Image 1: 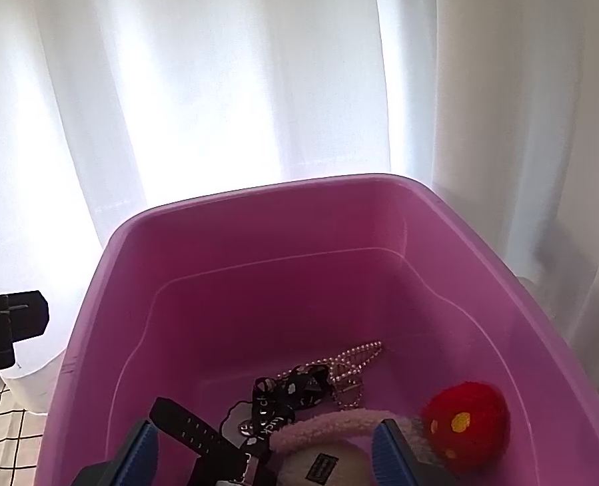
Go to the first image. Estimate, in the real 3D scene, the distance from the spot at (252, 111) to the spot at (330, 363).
~23.8 centimeters
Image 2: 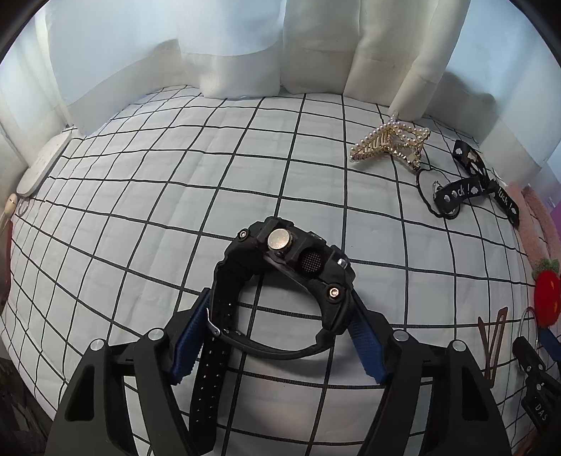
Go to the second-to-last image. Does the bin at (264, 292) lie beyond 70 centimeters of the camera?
Nope
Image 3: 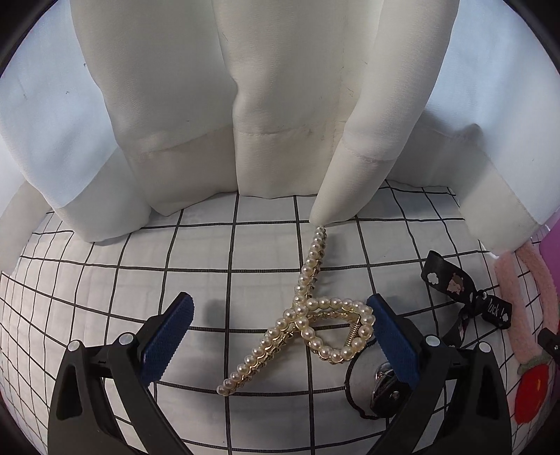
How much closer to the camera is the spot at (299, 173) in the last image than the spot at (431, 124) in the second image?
7.6 centimeters
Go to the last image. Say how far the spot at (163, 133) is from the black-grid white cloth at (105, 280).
~12.2 centimeters
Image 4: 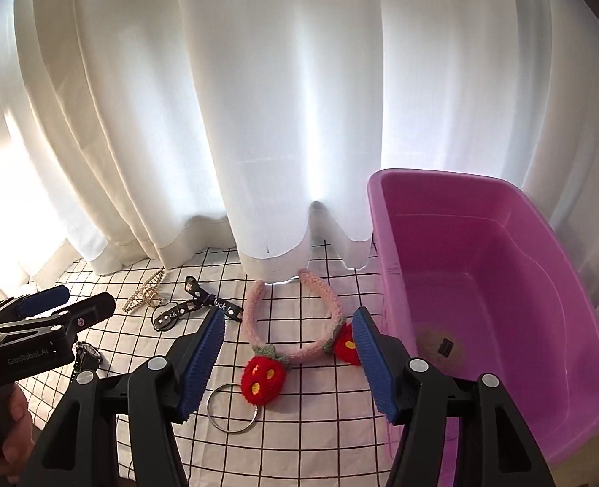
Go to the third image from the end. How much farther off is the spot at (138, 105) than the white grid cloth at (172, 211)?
~9.6 centimeters
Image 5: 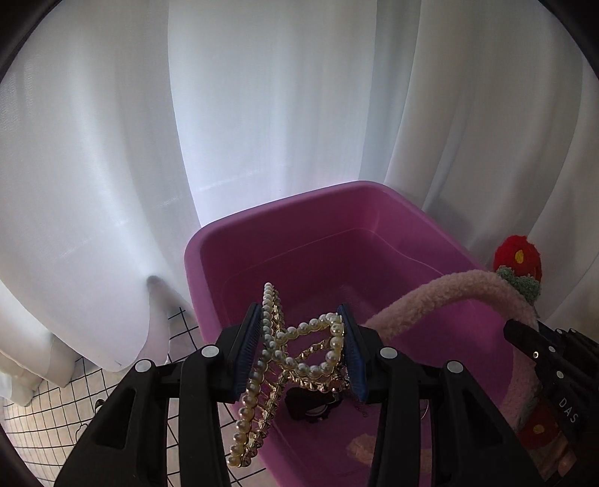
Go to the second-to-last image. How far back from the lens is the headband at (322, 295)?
~39.6 centimeters
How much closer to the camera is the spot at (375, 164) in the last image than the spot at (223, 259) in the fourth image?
17.5 centimeters
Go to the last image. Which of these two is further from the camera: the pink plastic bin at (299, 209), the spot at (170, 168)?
The pink plastic bin at (299, 209)
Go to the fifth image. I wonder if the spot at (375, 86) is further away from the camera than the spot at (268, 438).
Yep
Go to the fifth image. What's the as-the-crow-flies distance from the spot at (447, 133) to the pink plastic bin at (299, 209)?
~22.5 centimeters
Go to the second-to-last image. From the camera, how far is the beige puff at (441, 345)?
~28.8 centimeters
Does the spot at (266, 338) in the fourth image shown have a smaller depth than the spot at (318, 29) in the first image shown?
Nope
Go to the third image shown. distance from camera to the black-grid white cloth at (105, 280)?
~12.7 centimeters
